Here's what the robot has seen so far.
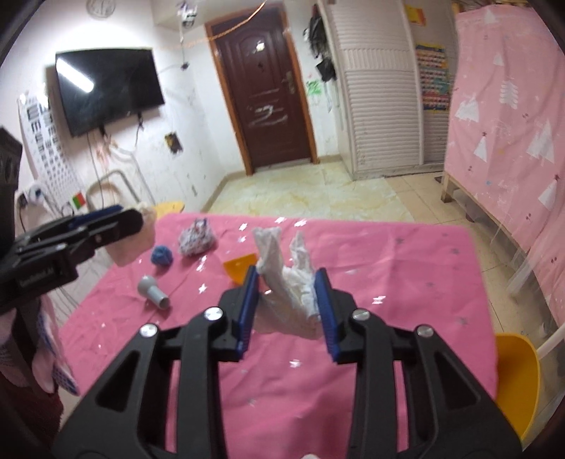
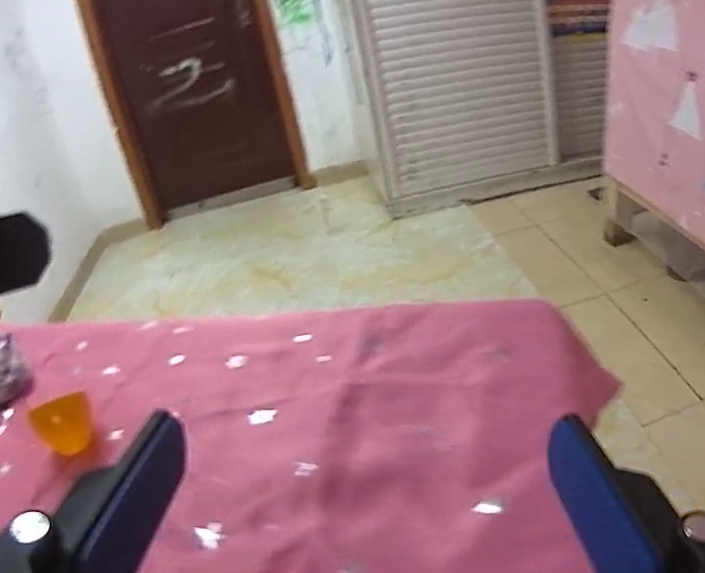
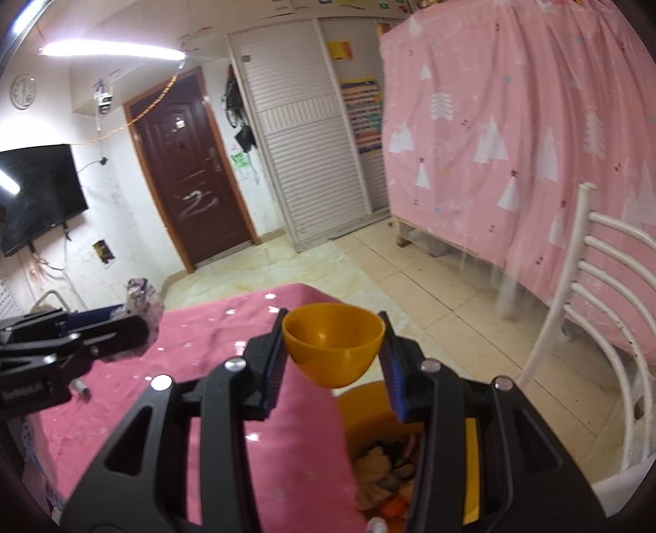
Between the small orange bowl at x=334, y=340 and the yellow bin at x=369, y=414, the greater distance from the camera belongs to the yellow bin.
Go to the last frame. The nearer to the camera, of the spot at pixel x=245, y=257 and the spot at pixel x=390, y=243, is the spot at pixel x=390, y=243.
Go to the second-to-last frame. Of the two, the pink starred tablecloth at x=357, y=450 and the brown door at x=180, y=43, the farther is the brown door.
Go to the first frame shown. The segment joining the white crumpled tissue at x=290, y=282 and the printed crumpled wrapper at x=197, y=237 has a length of 9 inches.
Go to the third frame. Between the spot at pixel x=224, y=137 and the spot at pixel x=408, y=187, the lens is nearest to the spot at pixel x=408, y=187.
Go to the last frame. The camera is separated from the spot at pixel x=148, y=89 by 60 inches.
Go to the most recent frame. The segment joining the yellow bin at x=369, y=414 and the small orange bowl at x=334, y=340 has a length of 11 inches.
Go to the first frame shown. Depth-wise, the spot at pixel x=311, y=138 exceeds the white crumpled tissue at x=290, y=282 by 87 inches.
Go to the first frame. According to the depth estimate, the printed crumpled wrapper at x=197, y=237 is 12 inches from the camera.
